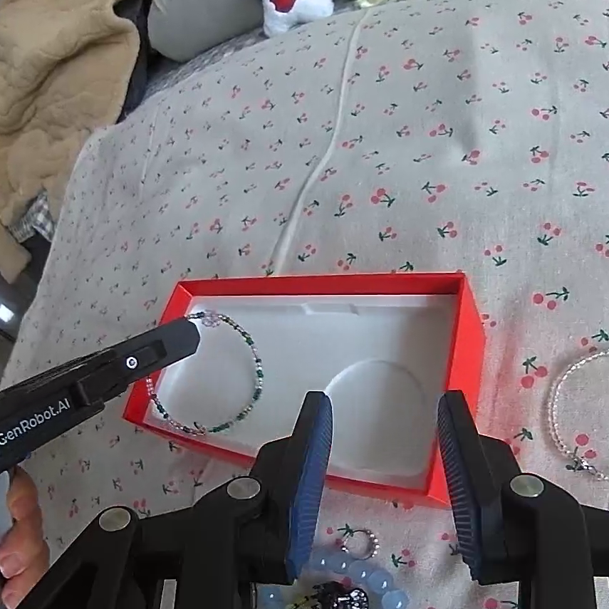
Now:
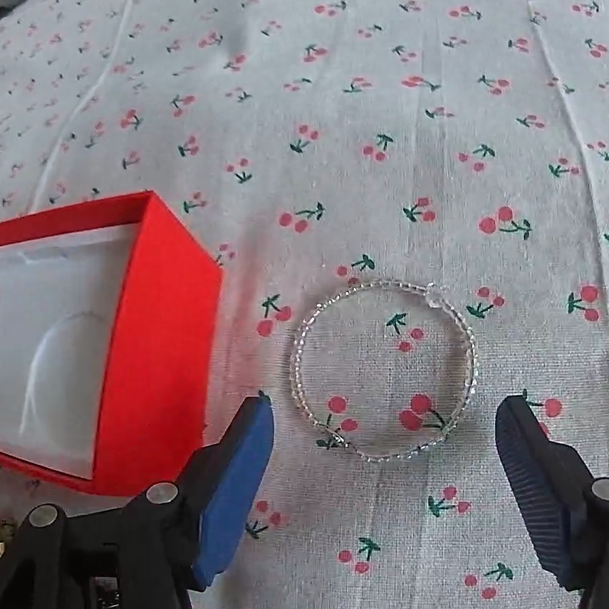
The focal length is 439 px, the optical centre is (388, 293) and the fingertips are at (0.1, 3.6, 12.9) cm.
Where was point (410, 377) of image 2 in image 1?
out of view
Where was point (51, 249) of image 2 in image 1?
[342, 305]
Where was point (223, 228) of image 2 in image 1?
[484, 301]
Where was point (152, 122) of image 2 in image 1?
[405, 202]
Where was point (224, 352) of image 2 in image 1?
[490, 399]
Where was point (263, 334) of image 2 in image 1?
[526, 386]
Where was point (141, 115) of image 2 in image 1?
[392, 195]
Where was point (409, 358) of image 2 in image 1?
out of view
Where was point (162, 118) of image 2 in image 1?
[415, 201]
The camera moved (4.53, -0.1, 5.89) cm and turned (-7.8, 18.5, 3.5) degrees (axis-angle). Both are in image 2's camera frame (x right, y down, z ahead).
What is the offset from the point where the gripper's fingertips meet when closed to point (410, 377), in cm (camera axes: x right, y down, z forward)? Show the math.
In image 1: out of view, so can't triangulate
Estimated depth ≈ 14.1 cm
Right of the camera = (x - centre x) · depth / focal length = (410 - 388) · 14.1 / 439 = 0.7 cm
Down from the camera = (y - centre y) · depth / focal length = (377 - 293) · 14.1 / 439 = 2.7 cm
From the fingertips = (right, down, depth) - fingertips = (0.7, 2.7, 14.1) - (0.1, 3.6, 12.9) = (0.6, -0.9, 1.2) cm
Between the fingers? maybe
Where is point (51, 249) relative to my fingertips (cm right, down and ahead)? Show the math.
In image 1: (342, 305)
Lens distortion: too large to triangulate
Estimated depth ≈ 14.0 cm
Right of the camera ≈ -13.8 cm
Down from the camera ≈ -1.8 cm
From the fingertips = (right, down, depth) - fingertips = (-13.8, -1.8, 14.0) - (0.1, 3.6, 12.9) = (-13.9, -5.4, 1.1) cm
Between the fingers? no
